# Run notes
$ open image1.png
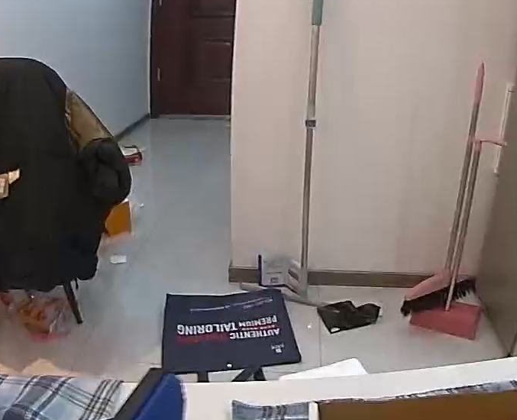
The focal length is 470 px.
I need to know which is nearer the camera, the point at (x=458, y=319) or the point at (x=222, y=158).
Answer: The point at (x=458, y=319).
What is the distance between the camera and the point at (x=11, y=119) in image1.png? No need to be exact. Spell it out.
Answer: One hundred thirteen centimetres.
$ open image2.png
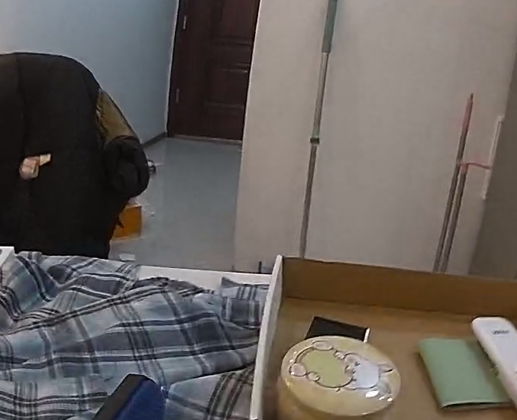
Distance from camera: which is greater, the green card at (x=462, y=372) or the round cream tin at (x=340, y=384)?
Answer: The green card.
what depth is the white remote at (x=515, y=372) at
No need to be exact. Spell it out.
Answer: Twenty-eight centimetres.
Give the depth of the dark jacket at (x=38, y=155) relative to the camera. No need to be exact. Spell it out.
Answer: One hundred thirty-two centimetres.
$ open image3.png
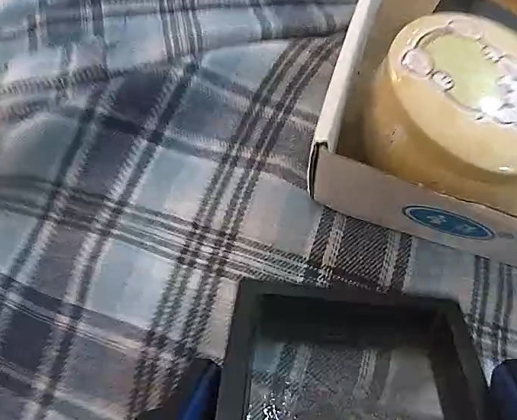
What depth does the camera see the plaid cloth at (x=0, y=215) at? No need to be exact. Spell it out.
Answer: Sixteen centimetres.
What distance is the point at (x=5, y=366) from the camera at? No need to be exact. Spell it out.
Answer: Fourteen centimetres.
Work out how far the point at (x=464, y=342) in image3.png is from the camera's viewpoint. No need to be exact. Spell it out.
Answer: Eleven centimetres.
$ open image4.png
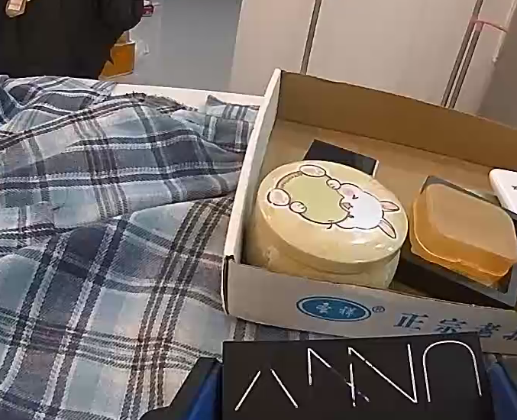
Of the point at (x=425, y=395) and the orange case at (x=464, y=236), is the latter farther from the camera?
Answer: Yes.
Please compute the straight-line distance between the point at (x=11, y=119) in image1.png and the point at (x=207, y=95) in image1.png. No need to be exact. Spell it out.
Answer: Three hundred seventeen centimetres.
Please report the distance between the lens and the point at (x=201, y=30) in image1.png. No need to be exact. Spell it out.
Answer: Three hundred ninety-seven centimetres.
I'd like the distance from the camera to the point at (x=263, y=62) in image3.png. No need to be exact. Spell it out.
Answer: Nineteen centimetres.
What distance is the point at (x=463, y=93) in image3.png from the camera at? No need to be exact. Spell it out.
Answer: Thirteen centimetres.
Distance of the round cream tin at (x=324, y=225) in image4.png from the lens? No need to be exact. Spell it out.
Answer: Nineteen centimetres.
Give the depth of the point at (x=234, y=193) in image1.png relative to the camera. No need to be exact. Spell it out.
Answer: One hundred sixty-eight centimetres.
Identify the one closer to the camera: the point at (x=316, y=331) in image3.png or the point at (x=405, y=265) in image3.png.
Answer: The point at (x=316, y=331) in image3.png.
